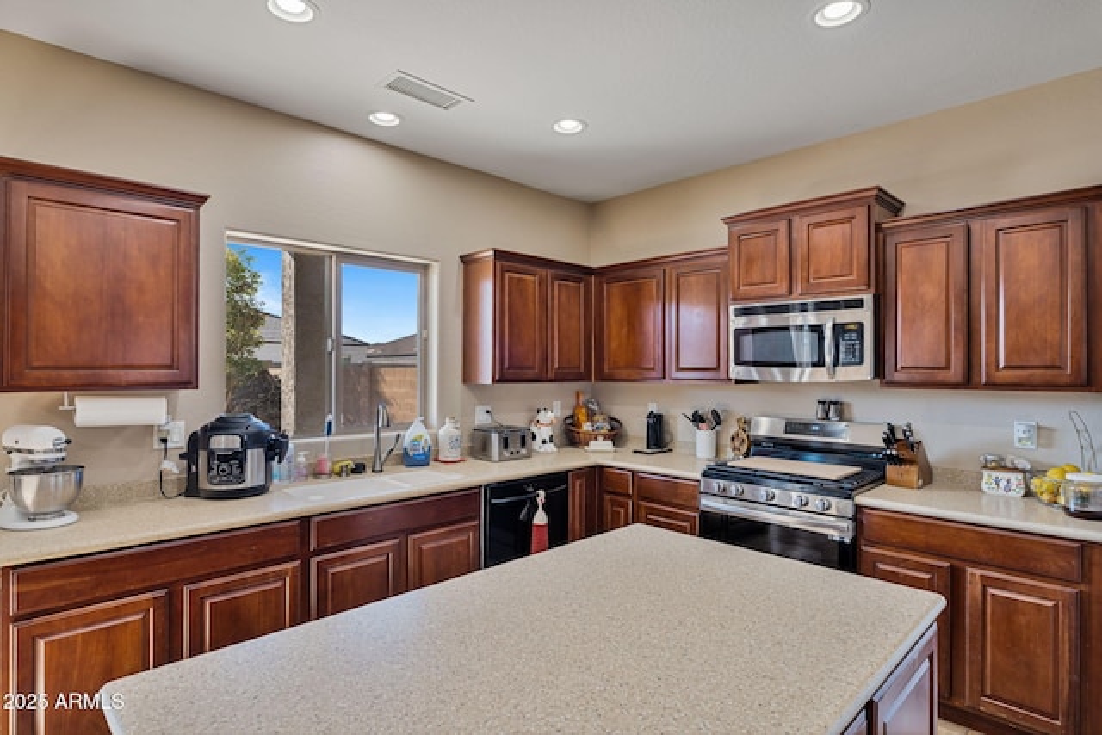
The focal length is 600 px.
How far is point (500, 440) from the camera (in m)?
3.71
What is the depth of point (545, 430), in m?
4.05
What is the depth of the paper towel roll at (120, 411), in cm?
239.3
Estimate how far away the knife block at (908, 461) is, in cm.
289.1
